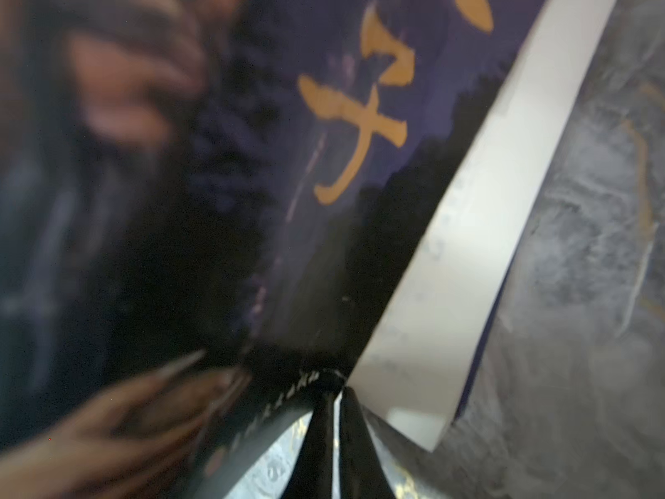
**Give the depth of the point at x=640, y=48 relative to the camera.**
about 72 mm

**Are the camera and the point at x=523, y=180 separated by more than 60 mm?**
yes

**Please give distance of the point at x=351, y=433 from the point at x=523, y=180.**
about 84 mm

**Determine whether the point at x=351, y=433 is located at a distance greater than 40 mm from the camera.**
yes

**what is distance between the point at x=634, y=159 and the point at x=286, y=426**
about 125 mm

**How far off is the point at x=582, y=257 from the point at x=640, y=48?**
about 54 mm

